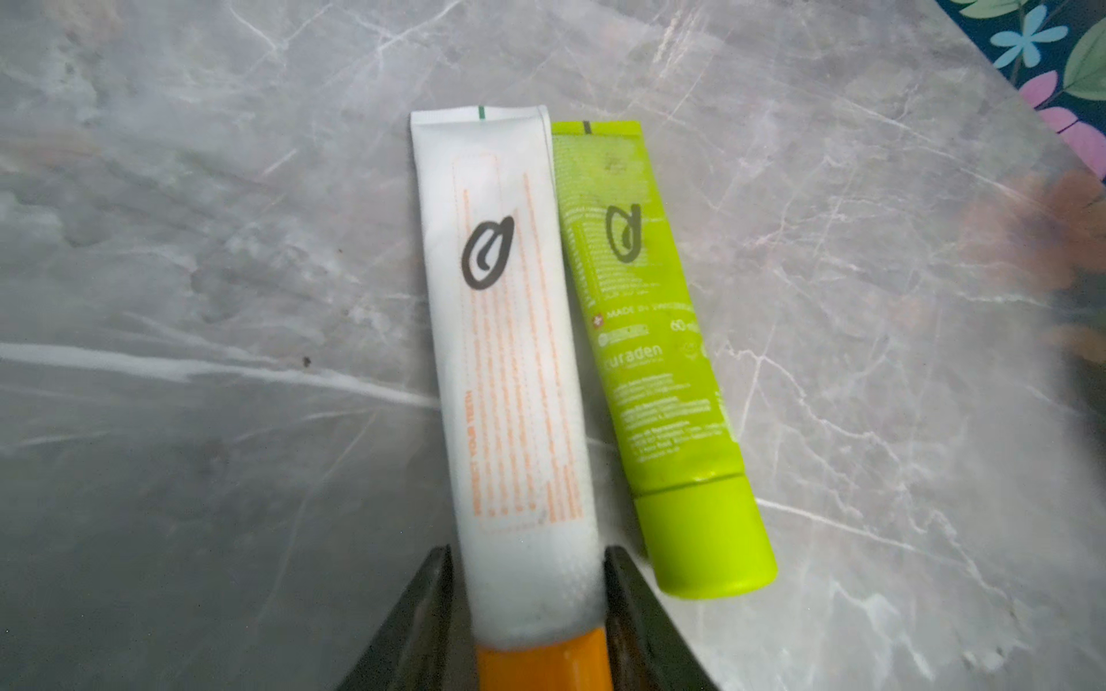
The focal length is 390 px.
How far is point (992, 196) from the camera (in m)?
0.196
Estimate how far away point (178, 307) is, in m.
0.101
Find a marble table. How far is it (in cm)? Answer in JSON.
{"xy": [209, 299], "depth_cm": 10.3}
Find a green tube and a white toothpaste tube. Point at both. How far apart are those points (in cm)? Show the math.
Green tube: at (652, 359), depth ≈ 9.9 cm
White toothpaste tube: at (508, 359), depth ≈ 9.4 cm
Gap across the image ≈ 3.6 cm
Depth gap = 9.9 - 9.4 = 0.5 cm
Distance = sqrt(gap across the image^2 + depth gap^2) = sqrt(3.6^2 + 0.5^2) = 3.6 cm
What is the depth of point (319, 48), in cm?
13.5
